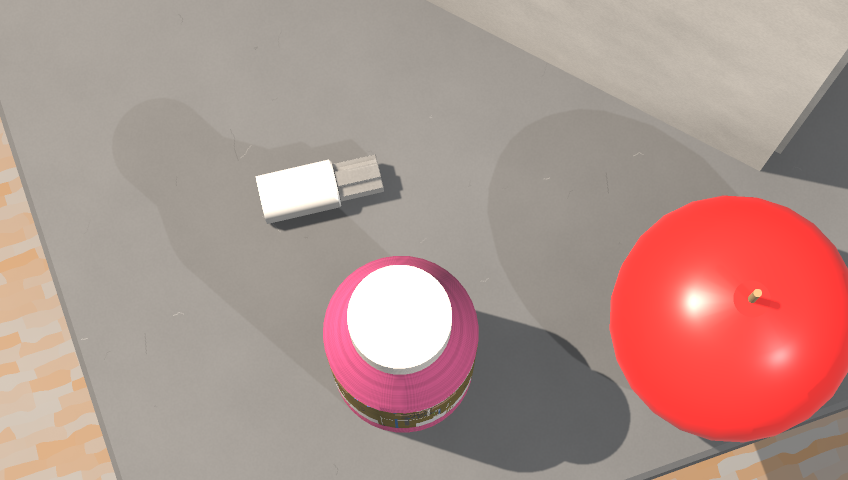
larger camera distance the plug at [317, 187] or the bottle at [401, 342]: the plug
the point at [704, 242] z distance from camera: 23.1 inches
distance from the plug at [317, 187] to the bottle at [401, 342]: 4.2 inches
